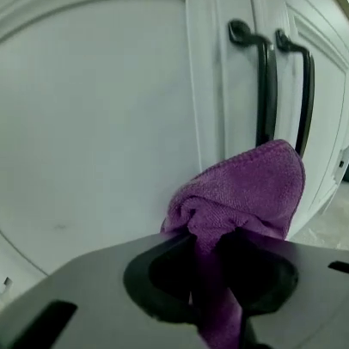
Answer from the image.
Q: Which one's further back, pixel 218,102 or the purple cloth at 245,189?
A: Farther: the purple cloth at 245,189
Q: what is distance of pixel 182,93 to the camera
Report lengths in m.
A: It's roughly 0.057 metres from the lens.
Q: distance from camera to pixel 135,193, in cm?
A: Its depth is about 8.0 centimetres.
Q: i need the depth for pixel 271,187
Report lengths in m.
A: It's roughly 0.078 metres from the lens.
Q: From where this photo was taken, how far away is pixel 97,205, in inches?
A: Roughly 3.1 inches from the viewpoint.
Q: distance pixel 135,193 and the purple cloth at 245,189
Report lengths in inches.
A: I get 2.9 inches.
